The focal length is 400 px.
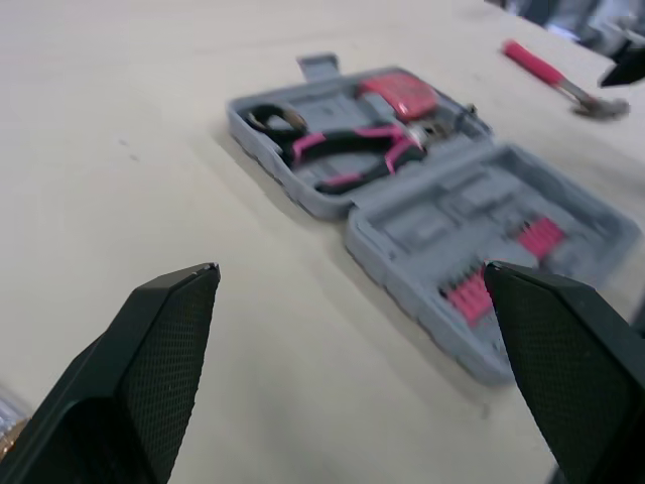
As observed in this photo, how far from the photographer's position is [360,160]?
0.887ft

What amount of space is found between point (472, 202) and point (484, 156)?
0.058 metres

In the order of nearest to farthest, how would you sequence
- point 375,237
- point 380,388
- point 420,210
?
point 380,388 < point 375,237 < point 420,210

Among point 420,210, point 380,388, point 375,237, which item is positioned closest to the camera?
point 380,388

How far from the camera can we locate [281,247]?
8.60 inches

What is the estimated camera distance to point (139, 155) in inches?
9.86

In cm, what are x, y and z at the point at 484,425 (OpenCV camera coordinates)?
(6.9, 7.7, 16.8)

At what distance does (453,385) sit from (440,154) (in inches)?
6.99

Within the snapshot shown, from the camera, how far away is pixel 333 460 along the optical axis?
15.0 cm

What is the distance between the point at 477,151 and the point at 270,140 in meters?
0.161

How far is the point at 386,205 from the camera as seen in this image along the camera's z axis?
0.769 ft

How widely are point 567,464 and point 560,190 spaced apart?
0.280 m

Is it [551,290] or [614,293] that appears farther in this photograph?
[614,293]

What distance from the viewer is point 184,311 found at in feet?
0.262

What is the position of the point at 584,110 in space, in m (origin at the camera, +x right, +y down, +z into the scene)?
(0.315, -0.163, 0.468)

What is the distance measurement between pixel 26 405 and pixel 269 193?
157mm

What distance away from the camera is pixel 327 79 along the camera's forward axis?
0.325 m

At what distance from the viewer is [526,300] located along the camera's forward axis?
83 millimetres

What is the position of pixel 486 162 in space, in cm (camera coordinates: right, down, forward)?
(12.5, -6.3, 29.9)

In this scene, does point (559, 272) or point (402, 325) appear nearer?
point (402, 325)

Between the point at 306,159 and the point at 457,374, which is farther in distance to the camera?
the point at 306,159

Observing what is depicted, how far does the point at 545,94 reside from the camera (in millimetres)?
478

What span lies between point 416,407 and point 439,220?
11.8cm
